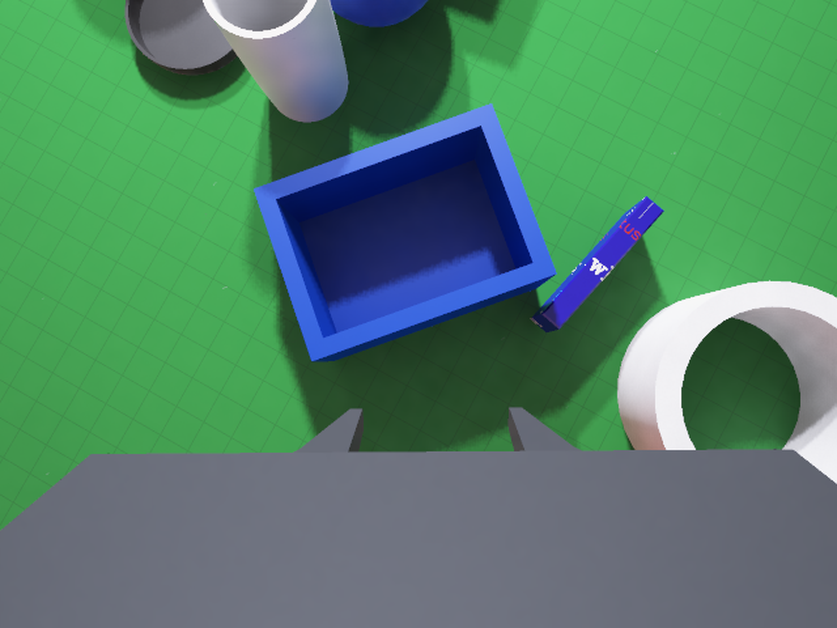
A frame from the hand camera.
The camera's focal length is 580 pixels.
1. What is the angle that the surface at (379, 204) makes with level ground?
0°.
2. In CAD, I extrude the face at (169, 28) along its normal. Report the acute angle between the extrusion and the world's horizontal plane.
90°.
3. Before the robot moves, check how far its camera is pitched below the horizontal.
85°.
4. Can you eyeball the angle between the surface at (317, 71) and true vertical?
1°.
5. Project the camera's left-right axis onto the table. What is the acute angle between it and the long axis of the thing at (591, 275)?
48°.
